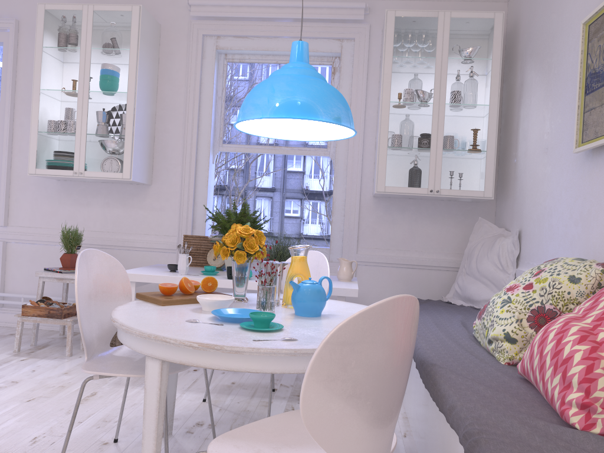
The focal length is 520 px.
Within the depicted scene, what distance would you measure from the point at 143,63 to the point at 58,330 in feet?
7.37

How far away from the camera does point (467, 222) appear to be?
159 inches

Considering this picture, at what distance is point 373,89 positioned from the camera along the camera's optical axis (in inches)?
162

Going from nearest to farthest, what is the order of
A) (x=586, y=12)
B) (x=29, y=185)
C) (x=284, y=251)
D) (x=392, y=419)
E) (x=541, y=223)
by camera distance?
(x=392, y=419)
(x=586, y=12)
(x=541, y=223)
(x=284, y=251)
(x=29, y=185)

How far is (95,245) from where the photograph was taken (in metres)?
4.31

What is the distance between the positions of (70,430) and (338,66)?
3374 millimetres

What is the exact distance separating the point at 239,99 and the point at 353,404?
143 inches

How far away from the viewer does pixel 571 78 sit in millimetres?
2735

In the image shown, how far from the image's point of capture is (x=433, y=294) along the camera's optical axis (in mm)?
4064

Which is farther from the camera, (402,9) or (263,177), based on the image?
(263,177)

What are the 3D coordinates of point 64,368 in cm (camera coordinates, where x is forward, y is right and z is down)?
(327, -148, 89)

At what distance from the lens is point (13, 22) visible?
4367 millimetres

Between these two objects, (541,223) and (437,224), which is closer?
(541,223)

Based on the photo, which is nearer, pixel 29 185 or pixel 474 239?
pixel 474 239

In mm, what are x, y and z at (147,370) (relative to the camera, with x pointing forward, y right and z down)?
(1616, -478, 444)

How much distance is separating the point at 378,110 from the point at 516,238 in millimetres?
1378

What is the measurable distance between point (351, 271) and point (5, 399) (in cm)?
211

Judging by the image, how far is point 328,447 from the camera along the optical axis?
1071 mm

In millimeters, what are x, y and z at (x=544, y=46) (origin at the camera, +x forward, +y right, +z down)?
(3168, 1466, -1088)

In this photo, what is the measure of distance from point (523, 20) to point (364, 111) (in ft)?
4.14

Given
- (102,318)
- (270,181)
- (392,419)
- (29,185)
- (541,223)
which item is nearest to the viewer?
(392,419)

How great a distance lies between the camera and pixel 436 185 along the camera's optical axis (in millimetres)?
3675

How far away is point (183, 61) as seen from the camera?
14.0 feet
